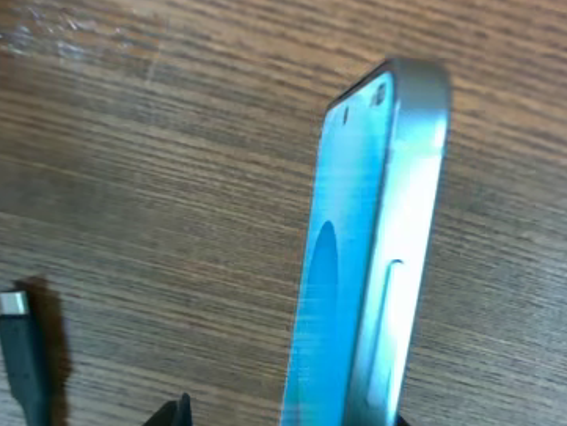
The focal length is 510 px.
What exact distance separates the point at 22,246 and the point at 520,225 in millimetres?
133

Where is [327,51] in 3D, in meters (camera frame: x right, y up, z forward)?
(0.011, 0.041, 0.131)

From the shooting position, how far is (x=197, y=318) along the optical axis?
0.136m

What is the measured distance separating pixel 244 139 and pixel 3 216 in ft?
0.217

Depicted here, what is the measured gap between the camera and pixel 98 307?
5.33 inches

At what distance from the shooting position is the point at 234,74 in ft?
0.430

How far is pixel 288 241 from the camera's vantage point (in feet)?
0.444

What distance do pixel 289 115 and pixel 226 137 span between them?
0.017 m

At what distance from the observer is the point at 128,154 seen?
0.132m

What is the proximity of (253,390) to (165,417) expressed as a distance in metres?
0.061

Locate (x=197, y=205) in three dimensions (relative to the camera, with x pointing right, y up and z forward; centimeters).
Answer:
(-2.3, 0.2, 13.4)

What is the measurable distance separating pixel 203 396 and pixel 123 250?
0.046 m

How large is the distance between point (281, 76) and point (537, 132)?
0.069 metres

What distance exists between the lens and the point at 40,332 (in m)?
0.133

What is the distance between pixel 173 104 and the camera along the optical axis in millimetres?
131

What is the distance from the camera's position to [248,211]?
13.4 cm

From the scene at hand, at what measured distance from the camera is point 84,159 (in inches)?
5.18

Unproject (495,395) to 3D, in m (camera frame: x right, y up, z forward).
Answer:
(0.060, -0.052, 0.141)
